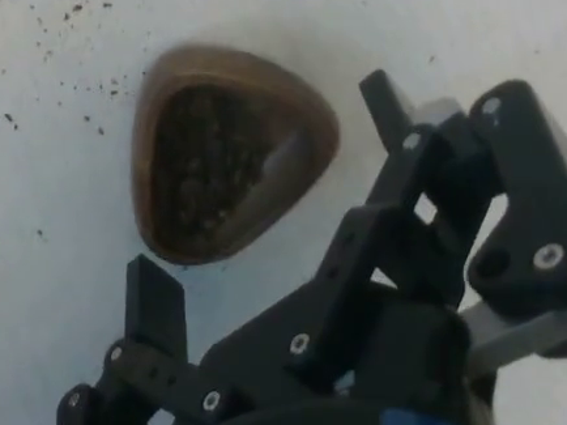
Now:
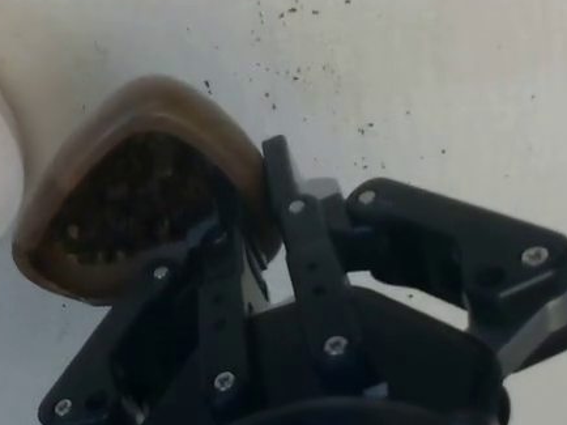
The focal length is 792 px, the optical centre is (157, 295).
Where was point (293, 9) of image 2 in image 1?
[78, 7]
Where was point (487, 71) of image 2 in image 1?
[358, 37]
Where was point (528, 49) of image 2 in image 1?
out of view
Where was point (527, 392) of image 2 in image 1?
[545, 424]
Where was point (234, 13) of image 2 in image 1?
[7, 26]
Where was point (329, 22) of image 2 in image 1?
[130, 14]
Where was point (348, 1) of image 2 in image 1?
out of view
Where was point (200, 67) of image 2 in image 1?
out of view
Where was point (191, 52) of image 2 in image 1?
out of view
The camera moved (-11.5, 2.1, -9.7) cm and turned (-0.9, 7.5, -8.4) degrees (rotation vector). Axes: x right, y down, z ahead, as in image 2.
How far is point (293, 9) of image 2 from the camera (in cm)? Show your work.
Same point in image 1: (78, 7)
Lens distortion: small
Without the rotation = (78, 7) rotated by (0.9, -7.5, 8.4) degrees = (16, -29)
Disparity in x = 16 − 293 = -277 px
Pixels from centre = 16 − 157 = -141 px
Depth = (focal length × move right − pixels from centre × move ahead) / disparity = (792 × (-11.5) − (-141) × (-9.7)) / (-277) = (-9108 − 1367.7) / (-277) = -10475.7 / (-277) = 37.8 cm
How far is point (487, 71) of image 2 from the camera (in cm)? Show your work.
Same point in image 1: (358, 37)
Lens distortion: small
Without the rotation = (358, 37) rotated by (0.9, -7.5, 8.4) degrees = (287, 54)
Disparity in x = 287 − 487 = -200 px
Pixels from centre = 287 − 157 = 130 px
Depth = (focal length × move right − pixels from centre × move ahead) / disparity = (792 × (-11.5) − 130 × (-9.7)) / (-200) = (-9108 − (-1261)) / (-200) = -7847 / (-200) = 39.2 cm
